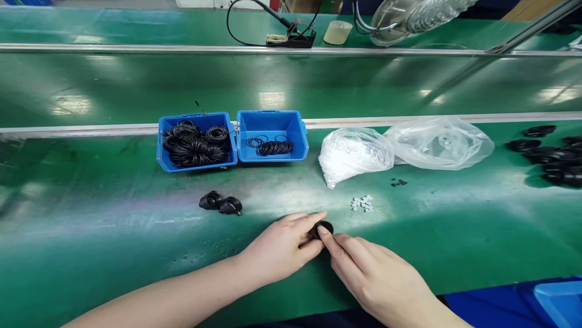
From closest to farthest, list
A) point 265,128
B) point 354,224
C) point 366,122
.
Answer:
point 354,224
point 265,128
point 366,122

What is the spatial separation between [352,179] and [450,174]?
22.7 centimetres

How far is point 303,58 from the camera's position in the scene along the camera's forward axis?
61.1 cm

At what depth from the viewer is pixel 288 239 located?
0.617ft

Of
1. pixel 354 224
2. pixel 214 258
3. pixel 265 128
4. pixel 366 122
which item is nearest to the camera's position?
pixel 214 258

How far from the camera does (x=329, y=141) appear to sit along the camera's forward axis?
0.295 meters

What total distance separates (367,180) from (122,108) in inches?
76.04

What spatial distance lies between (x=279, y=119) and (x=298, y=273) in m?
0.343

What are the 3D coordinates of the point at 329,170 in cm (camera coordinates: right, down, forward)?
(6.8, 1.6, 30.7)

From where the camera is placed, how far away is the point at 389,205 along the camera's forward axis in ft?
1.055

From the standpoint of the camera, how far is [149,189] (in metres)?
0.236

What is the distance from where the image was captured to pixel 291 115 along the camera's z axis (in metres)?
0.323

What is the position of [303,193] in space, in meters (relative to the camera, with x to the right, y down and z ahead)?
(0.022, 0.070, 0.297)

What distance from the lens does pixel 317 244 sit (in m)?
0.224

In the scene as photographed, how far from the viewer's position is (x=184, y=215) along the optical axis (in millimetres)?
229

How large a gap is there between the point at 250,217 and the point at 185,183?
0.466 ft

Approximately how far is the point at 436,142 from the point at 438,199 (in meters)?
0.158

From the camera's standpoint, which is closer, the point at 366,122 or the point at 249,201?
the point at 249,201

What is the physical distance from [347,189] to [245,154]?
21.5 centimetres

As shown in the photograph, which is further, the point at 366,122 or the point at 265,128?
the point at 366,122

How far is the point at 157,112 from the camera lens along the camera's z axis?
1.169 m

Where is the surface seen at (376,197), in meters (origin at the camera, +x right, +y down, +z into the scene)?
(0.154, 0.083, 0.325)
